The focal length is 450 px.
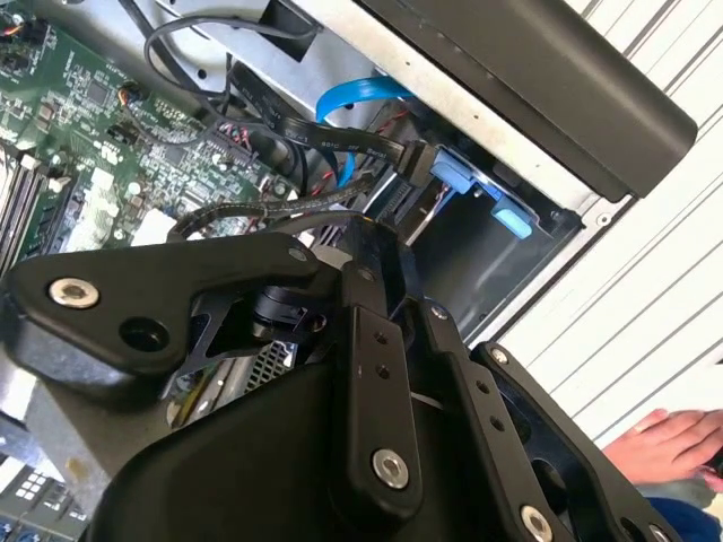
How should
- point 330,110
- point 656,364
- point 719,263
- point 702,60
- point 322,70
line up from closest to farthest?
1. point 330,110
2. point 322,70
3. point 702,60
4. point 719,263
5. point 656,364

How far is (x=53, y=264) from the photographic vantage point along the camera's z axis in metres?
0.072

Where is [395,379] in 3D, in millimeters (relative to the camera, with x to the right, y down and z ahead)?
(7, 21, 85)

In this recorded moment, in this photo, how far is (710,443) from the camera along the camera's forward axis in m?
0.545

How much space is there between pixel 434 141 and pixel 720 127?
0.266 m

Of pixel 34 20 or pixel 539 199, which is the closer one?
pixel 539 199

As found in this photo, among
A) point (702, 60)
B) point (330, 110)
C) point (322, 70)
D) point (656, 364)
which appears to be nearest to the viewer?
point (330, 110)

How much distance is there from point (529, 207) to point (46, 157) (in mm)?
312

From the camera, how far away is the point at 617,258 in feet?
1.157

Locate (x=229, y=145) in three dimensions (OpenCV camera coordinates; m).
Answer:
(-0.086, -0.082, 0.295)

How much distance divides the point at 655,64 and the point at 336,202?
0.827 ft

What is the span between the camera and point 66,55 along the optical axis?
277mm

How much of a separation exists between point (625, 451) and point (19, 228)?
2.274 feet

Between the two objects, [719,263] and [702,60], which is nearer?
[702,60]

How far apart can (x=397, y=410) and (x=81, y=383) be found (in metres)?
0.050

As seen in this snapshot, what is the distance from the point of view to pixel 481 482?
0.073 m

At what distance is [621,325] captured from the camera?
37.8 cm

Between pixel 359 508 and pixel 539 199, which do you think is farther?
pixel 539 199

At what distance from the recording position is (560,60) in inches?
5.52

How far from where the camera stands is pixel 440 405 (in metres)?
0.095

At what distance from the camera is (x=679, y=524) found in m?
0.676

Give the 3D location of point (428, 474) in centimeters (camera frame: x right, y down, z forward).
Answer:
(1.2, 3.5, 7.6)

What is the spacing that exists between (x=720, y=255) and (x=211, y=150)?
0.390 meters
